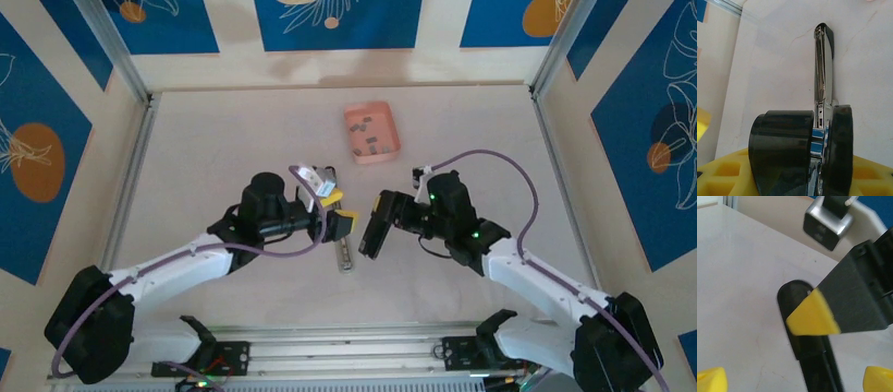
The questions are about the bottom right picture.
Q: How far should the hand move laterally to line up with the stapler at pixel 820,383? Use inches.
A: Estimate: 0.8 in right.
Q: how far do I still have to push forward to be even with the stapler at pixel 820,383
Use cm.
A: Approx. 4.2 cm.
